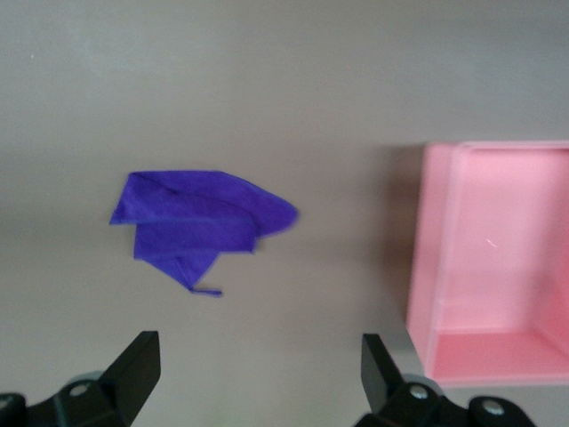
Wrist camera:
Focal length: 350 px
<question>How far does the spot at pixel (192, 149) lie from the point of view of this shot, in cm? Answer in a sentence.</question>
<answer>The z-distance from the camera to the spot at pixel (192, 149) is 45.8 cm.</answer>
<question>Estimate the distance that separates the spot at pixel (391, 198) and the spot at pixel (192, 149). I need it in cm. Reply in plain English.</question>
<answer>Straight-line distance, the spot at pixel (391, 198) to the spot at pixel (192, 149): 28.3 cm.</answer>
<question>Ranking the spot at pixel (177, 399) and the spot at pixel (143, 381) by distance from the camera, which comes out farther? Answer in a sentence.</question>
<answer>Given the spot at pixel (177, 399) and the spot at pixel (143, 381), the farther one from the lens is the spot at pixel (177, 399).</answer>
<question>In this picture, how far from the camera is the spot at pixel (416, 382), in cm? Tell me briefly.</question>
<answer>The spot at pixel (416, 382) sits 10.8 cm from the camera.</answer>
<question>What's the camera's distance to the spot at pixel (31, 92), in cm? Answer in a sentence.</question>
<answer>From the lens, the spot at pixel (31, 92) is about 43.0 cm away.</answer>
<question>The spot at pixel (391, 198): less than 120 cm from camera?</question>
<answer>Yes.</answer>
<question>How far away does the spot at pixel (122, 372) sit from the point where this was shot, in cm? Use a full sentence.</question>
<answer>The camera's distance to the spot at pixel (122, 372) comes out to 11.6 cm.</answer>
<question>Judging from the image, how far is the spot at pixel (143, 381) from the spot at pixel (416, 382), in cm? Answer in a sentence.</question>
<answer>A straight line from the spot at pixel (143, 381) to the spot at pixel (416, 382) would be 10.1 cm long.</answer>
